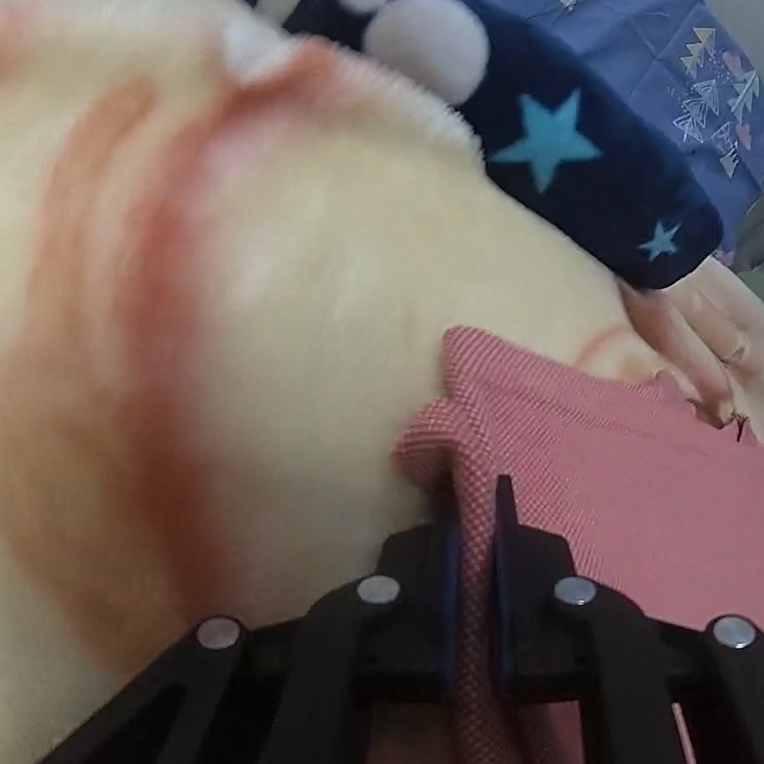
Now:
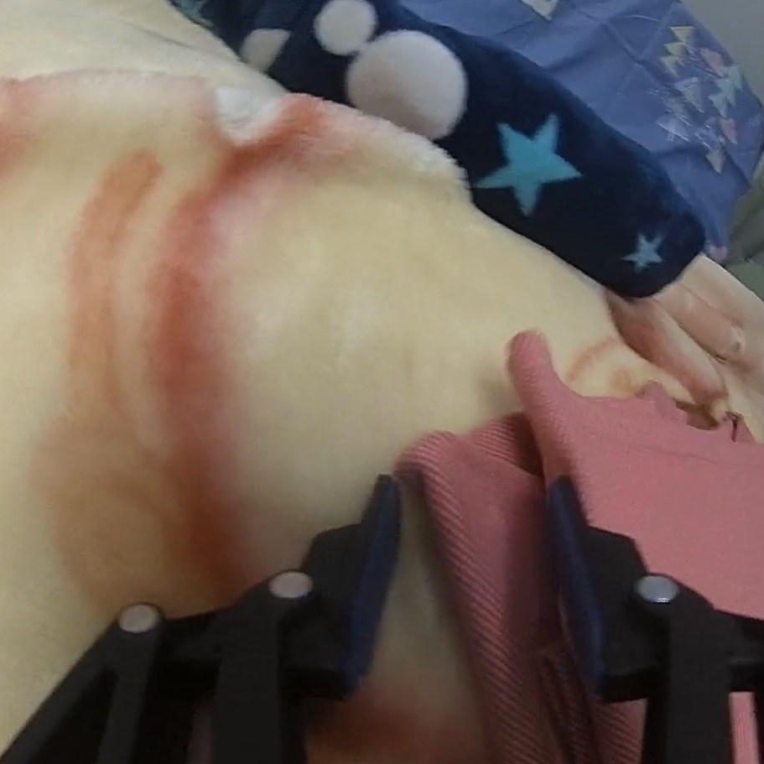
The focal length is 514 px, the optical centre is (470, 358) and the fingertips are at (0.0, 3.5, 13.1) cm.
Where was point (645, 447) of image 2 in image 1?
[657, 440]
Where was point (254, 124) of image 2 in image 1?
[263, 63]
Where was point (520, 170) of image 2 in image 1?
[538, 145]
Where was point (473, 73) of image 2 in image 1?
[496, 40]
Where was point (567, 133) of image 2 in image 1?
[589, 111]
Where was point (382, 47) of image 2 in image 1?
[404, 5]
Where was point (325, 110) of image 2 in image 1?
[341, 57]
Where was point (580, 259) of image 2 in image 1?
[593, 243]
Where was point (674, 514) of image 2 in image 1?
[672, 510]
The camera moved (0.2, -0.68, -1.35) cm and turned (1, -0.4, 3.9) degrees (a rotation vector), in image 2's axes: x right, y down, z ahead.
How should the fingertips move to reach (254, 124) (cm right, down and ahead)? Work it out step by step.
In image 1: (263, 63)
Lens distortion: too large to triangulate
Depth by eye: about 14.1 cm
Right of the camera: about -6.9 cm
Down from the camera: about -7.4 cm
Offset = (right, down, depth) - fingertips = (-6.9, -7.4, 14.1) - (0.0, 3.5, 13.1) = (-6.9, -10.9, 1.0) cm
Between the fingers? no
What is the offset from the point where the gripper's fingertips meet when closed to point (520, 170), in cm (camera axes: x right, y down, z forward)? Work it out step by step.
In image 1: (538, 145)
Lens distortion: too large to triangulate
Depth by eye: about 26.2 cm
Right of the camera: about 2.7 cm
Down from the camera: about -10.1 cm
Offset = (right, down, depth) - fingertips = (2.7, -10.1, 26.2) - (0.0, 3.5, 13.1) = (2.7, -13.6, 13.1) cm
Between the fingers? no
